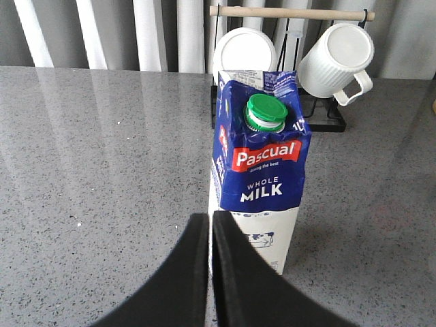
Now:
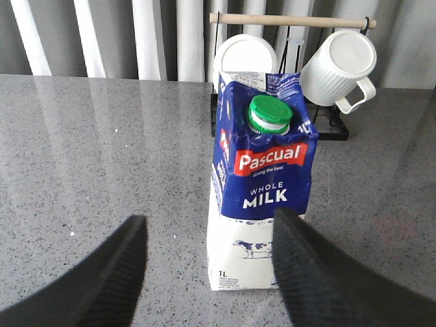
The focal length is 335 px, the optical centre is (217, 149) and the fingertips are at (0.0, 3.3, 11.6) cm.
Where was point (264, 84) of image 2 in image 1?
[261, 82]
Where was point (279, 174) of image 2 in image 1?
[275, 169]
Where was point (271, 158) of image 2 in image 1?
[267, 154]
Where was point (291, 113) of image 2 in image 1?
[286, 111]
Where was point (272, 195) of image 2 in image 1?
[268, 189]
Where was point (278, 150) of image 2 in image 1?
[274, 147]
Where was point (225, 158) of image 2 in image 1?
[223, 153]
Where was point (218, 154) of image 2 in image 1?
[217, 149]
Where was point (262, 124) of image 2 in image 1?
[258, 123]
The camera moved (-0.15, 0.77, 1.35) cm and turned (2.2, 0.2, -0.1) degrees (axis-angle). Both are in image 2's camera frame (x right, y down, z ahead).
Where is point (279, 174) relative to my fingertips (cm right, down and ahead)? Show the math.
Match in image 1: (275, 169)
Lens distortion: small
Without the rotation = (275, 169) rotated by (-2.2, -0.2, 0.1) degrees = (274, 182)
Shift in y = 182 − 174 = 8 px, too small to triangulate
Depth ≈ 24.5 cm
Right of the camera = (x − centre x) × depth / focal length = (279 − 217) × 24.5 / 335 = 4.5 cm
Down from the camera = (y − centre y) × depth / focal length = (174 − 149) × 24.5 / 335 = 1.8 cm
Offset = (right, down, depth) − fingertips = (4.5, 1.8, 24.5) − (0.0, 3.3, 11.6) = (4.5, -1.5, 12.9) cm
Between the fingers? no
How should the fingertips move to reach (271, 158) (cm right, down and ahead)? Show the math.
Match in image 1: (267, 154)
Lens distortion: small
Without the rotation = (267, 154) rotated by (-2.2, -0.2, 0.1) degrees = (266, 167)
Shift in y = 167 − 158 = 9 px, too small to triangulate
Depth ≈ 23.6 cm
Right of the camera = (x − centre x) × depth / focal length = (271 − 217) × 23.6 / 335 = 3.8 cm
Down from the camera = (y − centre y) × depth / focal length = (158 − 149) × 23.6 / 335 = 0.6 cm
Offset = (right, down, depth) − fingertips = (3.8, 0.6, 23.6) − (0.0, 3.3, 11.6) = (3.8, -2.7, 12.0) cm
Between the fingers? no
